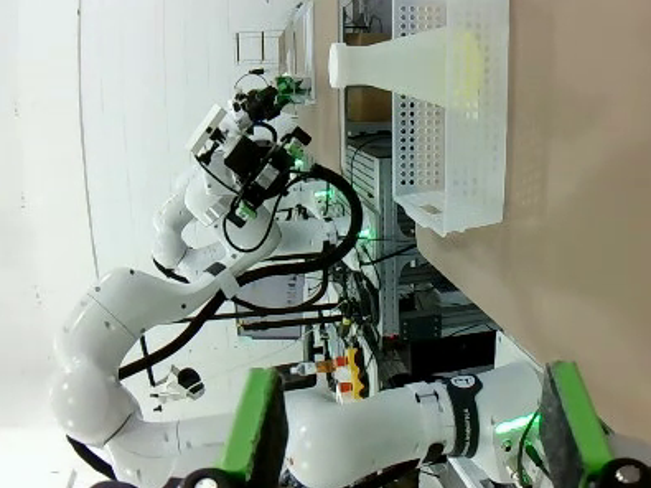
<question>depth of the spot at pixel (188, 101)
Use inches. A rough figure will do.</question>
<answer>169 in</answer>
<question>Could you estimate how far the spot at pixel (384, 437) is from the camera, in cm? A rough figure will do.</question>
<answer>77 cm</answer>
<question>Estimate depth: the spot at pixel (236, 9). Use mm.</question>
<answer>4181 mm</answer>
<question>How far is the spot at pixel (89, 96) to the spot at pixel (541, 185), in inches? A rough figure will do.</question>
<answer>167 in</answer>
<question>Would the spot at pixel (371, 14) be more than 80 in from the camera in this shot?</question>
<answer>Yes</answer>
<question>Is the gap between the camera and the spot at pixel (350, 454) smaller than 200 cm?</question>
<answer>Yes</answer>
